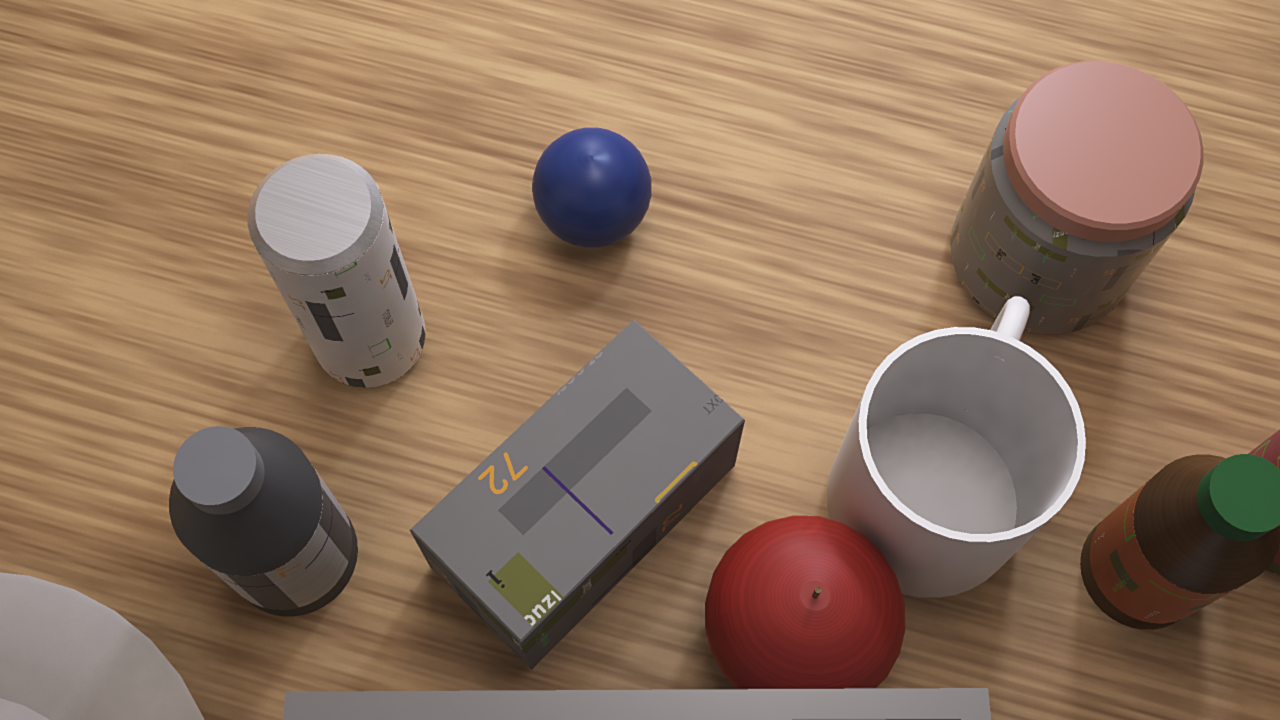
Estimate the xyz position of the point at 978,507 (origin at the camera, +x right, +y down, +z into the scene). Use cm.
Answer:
(15.3, 6.7, 65.5)

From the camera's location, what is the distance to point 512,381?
0.680 metres

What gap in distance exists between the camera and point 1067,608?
642mm

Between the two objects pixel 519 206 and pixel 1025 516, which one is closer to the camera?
pixel 1025 516

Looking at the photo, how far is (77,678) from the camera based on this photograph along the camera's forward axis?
0.619 meters

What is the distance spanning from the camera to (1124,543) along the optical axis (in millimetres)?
591

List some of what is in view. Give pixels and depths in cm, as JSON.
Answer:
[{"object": "ball", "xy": [591, 187], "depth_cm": 65.8}, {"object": "jar", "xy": [1076, 194], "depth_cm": 59.3}]

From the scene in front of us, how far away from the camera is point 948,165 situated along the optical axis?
724mm

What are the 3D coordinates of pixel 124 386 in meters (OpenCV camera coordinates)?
(-0.242, 0.012, 0.678)

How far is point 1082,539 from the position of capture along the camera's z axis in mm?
654

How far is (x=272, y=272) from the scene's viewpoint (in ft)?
1.877

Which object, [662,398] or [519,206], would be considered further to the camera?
[519,206]

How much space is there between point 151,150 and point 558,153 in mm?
215

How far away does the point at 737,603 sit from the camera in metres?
0.576

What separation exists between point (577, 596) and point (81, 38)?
403 millimetres

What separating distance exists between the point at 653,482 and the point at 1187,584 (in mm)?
214

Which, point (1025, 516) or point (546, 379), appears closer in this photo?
point (1025, 516)

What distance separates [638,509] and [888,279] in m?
0.192
